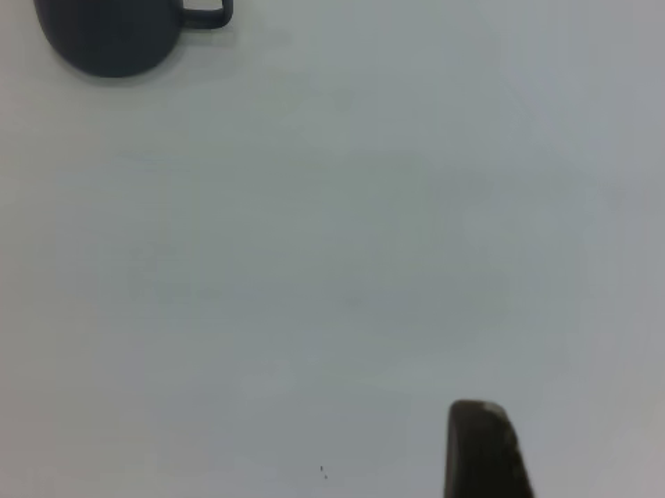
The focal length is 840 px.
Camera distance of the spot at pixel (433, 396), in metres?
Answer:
0.476 m
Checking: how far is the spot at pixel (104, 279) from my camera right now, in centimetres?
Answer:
49.7 cm
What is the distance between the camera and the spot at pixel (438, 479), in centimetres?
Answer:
10.3 cm
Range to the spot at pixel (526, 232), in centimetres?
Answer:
52.4 cm
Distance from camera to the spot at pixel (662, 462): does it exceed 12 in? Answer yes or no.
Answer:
yes
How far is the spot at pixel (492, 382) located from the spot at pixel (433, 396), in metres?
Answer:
0.035 m
